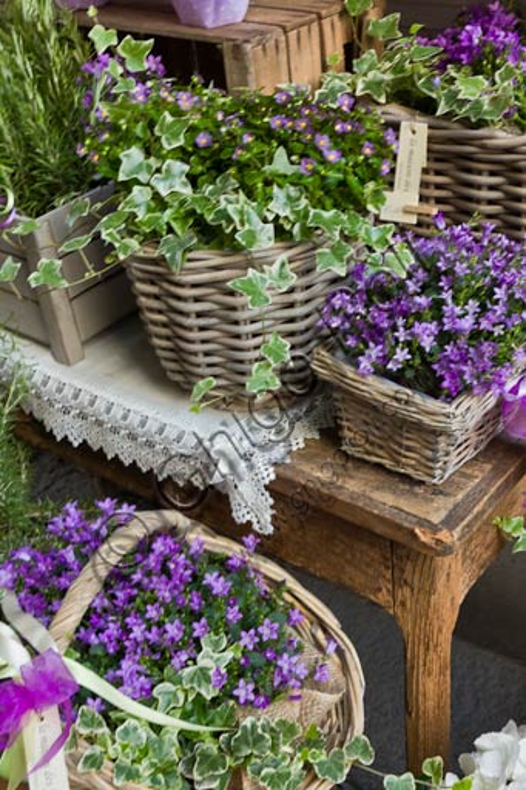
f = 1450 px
In reality, the plant in basket at pixel <230, 213> is 0.4 m wide.
Between the plant tag at pixel <407, 175> and the basket handle, the nearer to the camera turns out to be the basket handle.
